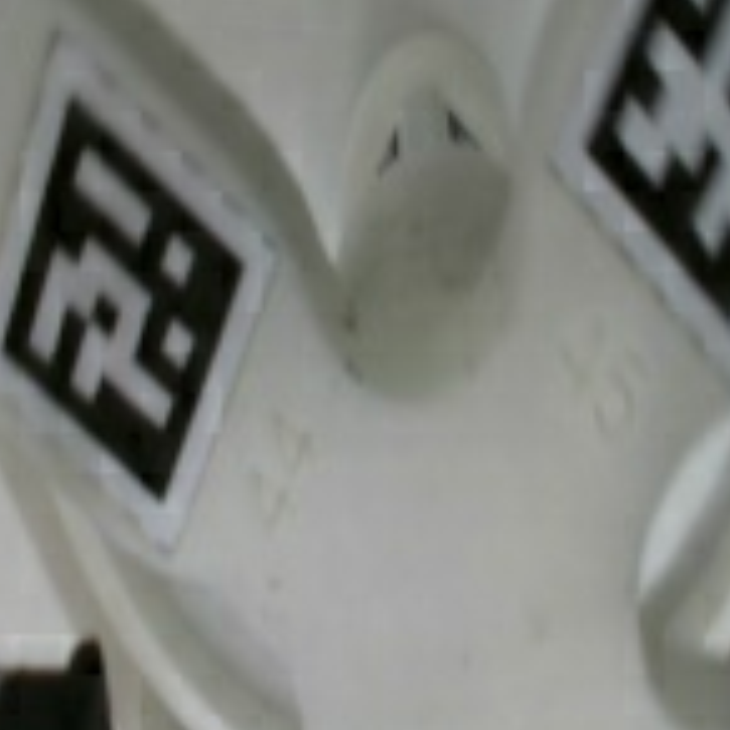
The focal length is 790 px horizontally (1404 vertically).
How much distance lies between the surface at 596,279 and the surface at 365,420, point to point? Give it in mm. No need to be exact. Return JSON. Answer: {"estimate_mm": 26}
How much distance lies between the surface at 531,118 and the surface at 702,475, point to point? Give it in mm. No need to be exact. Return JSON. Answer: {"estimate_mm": 147}
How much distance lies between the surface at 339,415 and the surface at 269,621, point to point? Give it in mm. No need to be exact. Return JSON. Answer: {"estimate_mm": 17}
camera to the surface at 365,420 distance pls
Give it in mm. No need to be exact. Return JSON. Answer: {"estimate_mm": 86}
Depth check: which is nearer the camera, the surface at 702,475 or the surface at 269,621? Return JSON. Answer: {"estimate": "surface at 269,621"}
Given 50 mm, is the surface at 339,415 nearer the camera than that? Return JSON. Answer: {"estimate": false}
